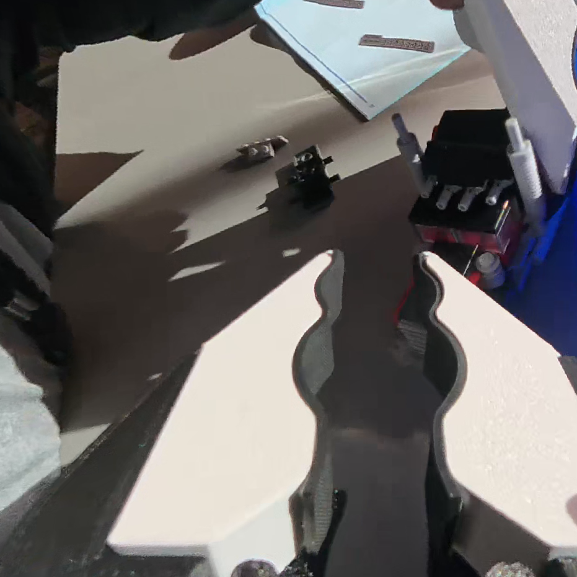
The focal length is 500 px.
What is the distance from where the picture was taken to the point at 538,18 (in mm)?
120

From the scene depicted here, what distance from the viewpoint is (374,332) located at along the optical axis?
205 mm

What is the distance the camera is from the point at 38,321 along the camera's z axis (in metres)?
0.273

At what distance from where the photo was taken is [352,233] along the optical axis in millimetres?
243

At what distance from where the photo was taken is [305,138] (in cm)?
30.5

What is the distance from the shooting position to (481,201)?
0.149 m

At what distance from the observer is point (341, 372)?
0.202m

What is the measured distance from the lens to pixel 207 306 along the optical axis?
0.266 m

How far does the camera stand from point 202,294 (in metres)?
0.274
